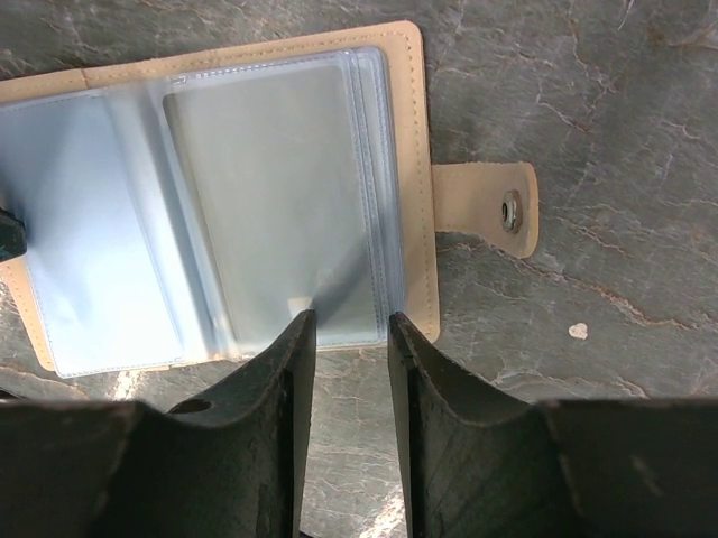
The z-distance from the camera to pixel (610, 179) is 13.6 centimetres.
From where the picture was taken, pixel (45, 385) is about 18.3 centimetres away.
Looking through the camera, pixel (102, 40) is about 13.2 centimetres away.
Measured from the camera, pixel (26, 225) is 15.0 centimetres away.
